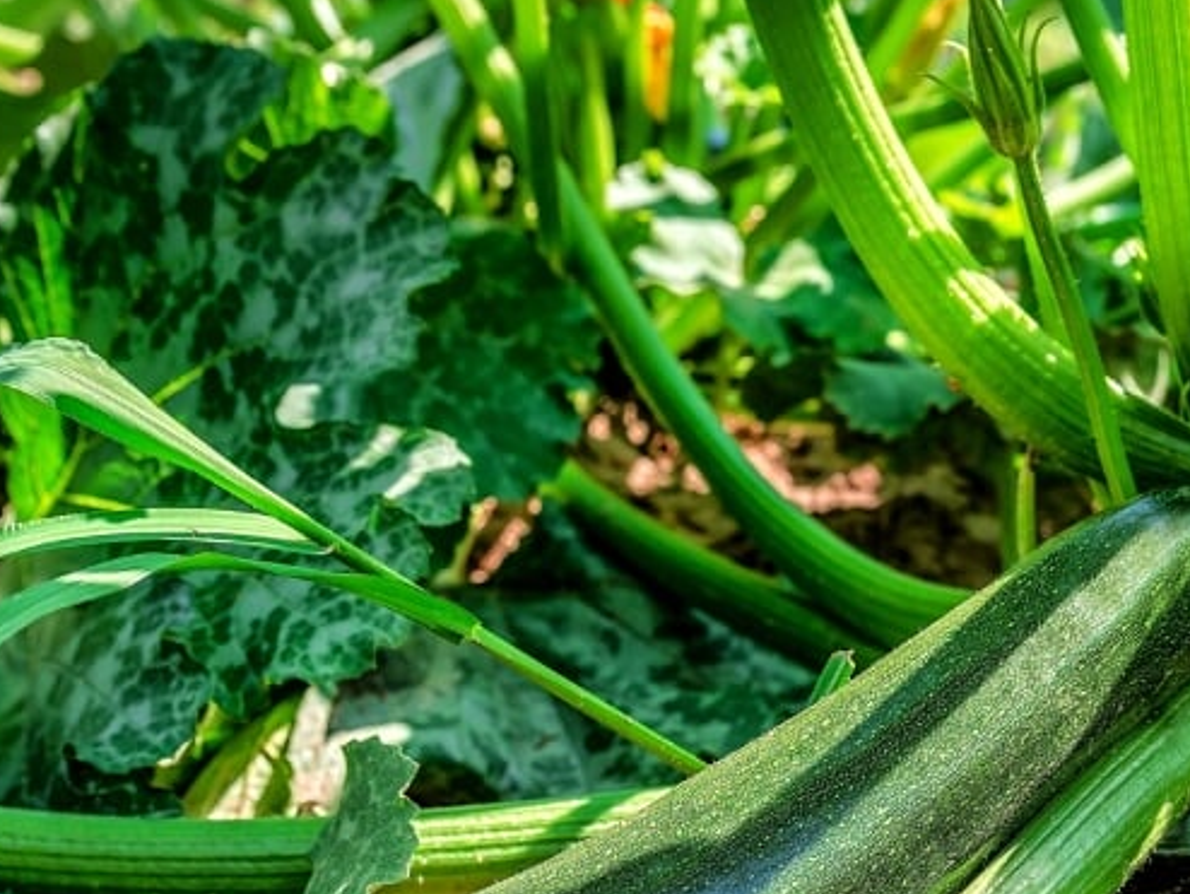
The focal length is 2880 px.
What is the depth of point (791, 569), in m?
0.72
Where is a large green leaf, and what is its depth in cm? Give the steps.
Position in the image: (258, 379)
Edges: (177, 750), (287, 73)
Size in pixels = sqrt((287 - 177)^2 + (750 - 73)^2) = 686 px
Physical size: about 16.8 cm
Depth = focal length * physical size / size in pixels = 2880 * 16.8 / 686 = 70.5 cm
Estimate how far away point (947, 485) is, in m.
0.84
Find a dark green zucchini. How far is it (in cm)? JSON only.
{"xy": [750, 883], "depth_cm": 53.1}
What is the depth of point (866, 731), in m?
0.56
